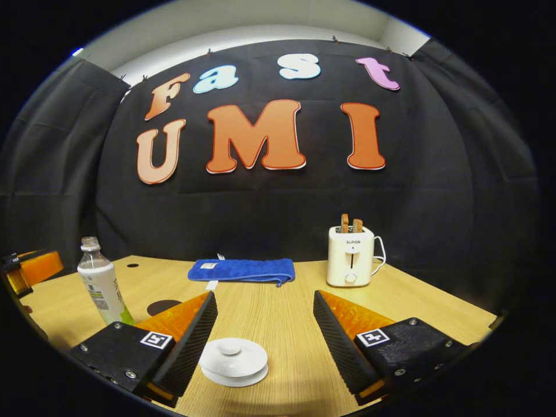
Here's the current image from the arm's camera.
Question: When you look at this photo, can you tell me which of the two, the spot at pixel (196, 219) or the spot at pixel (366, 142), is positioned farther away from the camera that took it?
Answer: spot at pixel (196, 219)

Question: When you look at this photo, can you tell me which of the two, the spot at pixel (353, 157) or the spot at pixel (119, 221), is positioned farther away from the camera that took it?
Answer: spot at pixel (119, 221)

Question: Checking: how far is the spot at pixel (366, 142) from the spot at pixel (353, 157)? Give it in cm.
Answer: 9.2

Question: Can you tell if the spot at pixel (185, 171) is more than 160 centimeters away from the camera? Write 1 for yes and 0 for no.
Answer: 0

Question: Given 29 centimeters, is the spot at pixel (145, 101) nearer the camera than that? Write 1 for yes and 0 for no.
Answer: 0

